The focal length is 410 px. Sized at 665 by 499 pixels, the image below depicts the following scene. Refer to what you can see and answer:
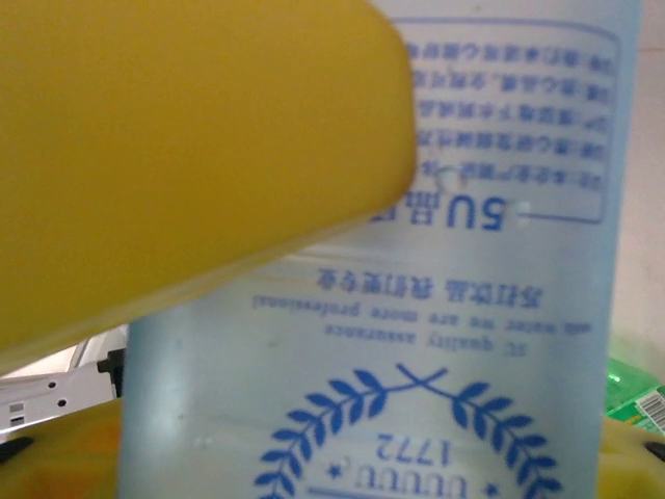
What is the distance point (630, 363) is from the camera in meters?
0.281

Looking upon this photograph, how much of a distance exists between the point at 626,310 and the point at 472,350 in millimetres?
304

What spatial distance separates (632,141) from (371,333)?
34.1 centimetres

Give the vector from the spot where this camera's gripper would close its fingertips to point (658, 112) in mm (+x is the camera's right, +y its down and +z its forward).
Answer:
(235, -132, 198)

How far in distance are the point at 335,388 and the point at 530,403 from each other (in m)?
0.025

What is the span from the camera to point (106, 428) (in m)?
0.070

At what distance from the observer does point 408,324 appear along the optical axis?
52mm

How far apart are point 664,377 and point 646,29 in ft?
0.831

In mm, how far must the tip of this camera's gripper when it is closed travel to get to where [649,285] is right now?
289

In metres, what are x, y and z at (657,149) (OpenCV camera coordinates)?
(0.234, -0.072, 0.290)

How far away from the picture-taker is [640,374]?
274 millimetres

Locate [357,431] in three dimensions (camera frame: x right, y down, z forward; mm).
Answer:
(4, 24, 52)

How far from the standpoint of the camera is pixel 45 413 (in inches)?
12.68

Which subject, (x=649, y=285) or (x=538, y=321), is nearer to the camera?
(x=538, y=321)

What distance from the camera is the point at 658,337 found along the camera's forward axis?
27.5cm

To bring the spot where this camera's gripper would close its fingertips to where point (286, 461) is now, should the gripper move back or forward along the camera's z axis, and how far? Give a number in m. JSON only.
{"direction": "back", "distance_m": 0.041}

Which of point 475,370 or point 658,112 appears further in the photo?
point 658,112

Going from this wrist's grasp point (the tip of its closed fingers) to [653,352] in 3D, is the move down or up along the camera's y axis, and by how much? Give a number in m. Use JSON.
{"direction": "down", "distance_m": 0.037}

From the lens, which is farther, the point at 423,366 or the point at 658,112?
the point at 658,112

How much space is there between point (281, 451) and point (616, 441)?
0.053 meters

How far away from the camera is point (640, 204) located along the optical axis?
0.290m

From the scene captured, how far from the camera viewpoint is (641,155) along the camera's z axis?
0.294m

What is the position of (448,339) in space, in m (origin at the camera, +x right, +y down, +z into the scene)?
(0.015, 0.011, 0.052)

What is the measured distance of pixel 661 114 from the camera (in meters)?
0.291
